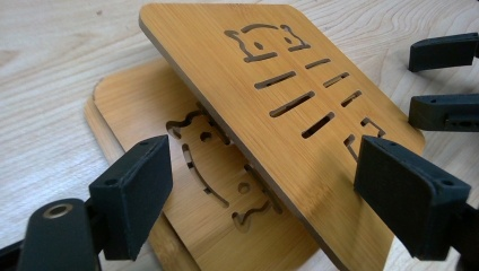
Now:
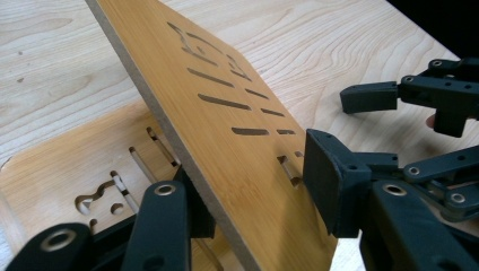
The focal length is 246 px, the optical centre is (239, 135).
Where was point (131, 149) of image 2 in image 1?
hidden
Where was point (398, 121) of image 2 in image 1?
[462, 89]
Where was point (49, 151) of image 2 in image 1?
[135, 78]
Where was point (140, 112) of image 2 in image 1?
hidden
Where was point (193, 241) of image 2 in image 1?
hidden
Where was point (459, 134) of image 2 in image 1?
out of view
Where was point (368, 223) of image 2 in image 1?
on the gripper
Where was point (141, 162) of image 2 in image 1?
hidden
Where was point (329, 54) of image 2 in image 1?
[389, 19]
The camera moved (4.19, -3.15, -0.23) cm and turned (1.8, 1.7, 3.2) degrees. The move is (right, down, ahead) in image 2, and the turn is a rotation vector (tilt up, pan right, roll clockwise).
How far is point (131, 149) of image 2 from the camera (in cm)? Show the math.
Match in image 1: hidden, so can't triangulate
Depth ≈ 14.4 cm
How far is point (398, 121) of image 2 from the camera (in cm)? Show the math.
Match in image 1: (462, 89)
Lens distortion: small
With the camera's turn undone = (462, 89) rotated by (-1.8, -1.7, -3.2) degrees = (445, 86)
Disparity in x = 445 − 398 = 47 px
Pixels from centre = 445 − 239 = 206 px
Depth = (focal length × move right − pixels from centre × move ahead) ÷ disparity = (246 × 4.19 − 206 × (-0.23)) ÷ 47 = (1030.74 − (-47.38)) ÷ 47 = 1078.12 ÷ 47 = 22.9 cm
